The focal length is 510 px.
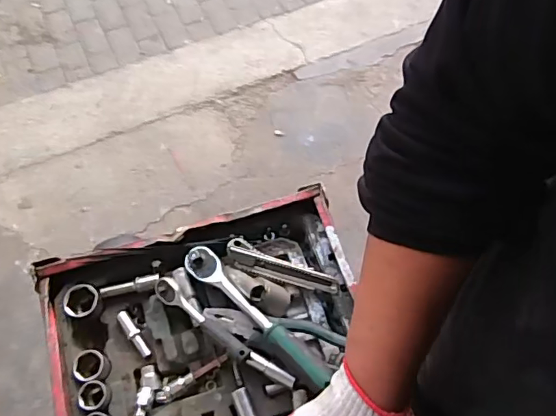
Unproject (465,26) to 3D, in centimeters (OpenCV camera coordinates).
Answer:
(10.9, -10.6, 29.9)

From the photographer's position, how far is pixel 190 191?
1.58m

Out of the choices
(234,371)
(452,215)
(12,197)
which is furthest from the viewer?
(12,197)

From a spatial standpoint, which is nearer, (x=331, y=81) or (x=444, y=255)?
(x=444, y=255)

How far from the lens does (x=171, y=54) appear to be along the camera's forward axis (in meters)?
1.95

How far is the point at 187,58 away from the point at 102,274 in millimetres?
1441

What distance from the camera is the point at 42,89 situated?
6.156ft

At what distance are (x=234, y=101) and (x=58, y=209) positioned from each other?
0.67 metres

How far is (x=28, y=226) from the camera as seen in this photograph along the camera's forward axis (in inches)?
59.93

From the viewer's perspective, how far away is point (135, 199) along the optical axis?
5.160ft

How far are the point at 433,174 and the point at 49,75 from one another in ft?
6.16

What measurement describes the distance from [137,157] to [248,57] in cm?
57.5

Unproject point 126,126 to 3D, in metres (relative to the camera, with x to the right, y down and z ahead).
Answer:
(-0.509, -0.275, 1.720)

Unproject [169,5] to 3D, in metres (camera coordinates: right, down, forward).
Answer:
(-0.440, -0.823, 2.076)

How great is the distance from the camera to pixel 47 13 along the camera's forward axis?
6.692 ft

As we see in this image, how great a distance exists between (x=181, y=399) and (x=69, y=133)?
1.34 m

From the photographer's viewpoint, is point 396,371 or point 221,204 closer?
point 396,371

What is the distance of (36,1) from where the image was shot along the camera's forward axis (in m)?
2.06

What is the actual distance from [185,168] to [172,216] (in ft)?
0.55

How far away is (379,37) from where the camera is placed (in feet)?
6.17

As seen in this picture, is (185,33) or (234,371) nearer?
(234,371)

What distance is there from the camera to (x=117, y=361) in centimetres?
62.8

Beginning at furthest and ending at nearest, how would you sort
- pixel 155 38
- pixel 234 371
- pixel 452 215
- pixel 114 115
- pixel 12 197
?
pixel 155 38 → pixel 114 115 → pixel 12 197 → pixel 234 371 → pixel 452 215
